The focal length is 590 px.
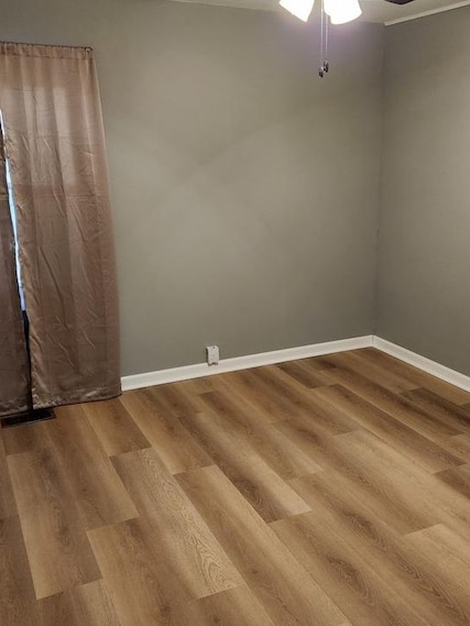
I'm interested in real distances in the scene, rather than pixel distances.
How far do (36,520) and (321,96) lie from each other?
10.4ft

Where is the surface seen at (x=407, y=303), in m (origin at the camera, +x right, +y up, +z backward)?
(1.28, 0.08, -4.33)

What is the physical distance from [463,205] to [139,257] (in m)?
2.11

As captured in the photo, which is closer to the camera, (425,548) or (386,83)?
(425,548)

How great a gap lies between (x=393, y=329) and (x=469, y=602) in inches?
103

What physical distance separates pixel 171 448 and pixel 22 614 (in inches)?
47.9

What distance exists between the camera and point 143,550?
245cm

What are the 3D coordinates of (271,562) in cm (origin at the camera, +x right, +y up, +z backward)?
(14, -97, -235)

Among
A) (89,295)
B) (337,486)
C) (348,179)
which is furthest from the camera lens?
(348,179)

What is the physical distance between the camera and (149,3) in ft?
11.5

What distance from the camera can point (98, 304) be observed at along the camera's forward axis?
3706mm

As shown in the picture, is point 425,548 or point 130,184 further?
point 130,184

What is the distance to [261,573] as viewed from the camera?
230 cm

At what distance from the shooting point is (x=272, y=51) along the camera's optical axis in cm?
388

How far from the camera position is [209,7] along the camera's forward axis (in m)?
3.66

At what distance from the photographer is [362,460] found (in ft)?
10.1

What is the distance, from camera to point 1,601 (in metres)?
2.21

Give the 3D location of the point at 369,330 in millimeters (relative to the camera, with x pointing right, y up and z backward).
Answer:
(1089, -140, -4750)

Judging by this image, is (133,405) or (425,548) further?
(133,405)

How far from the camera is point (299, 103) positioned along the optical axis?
4043 millimetres

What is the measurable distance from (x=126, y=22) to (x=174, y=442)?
2464 mm

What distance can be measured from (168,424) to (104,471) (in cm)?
57

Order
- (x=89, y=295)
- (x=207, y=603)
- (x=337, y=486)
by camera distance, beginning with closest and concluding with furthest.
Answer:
(x=207, y=603)
(x=337, y=486)
(x=89, y=295)
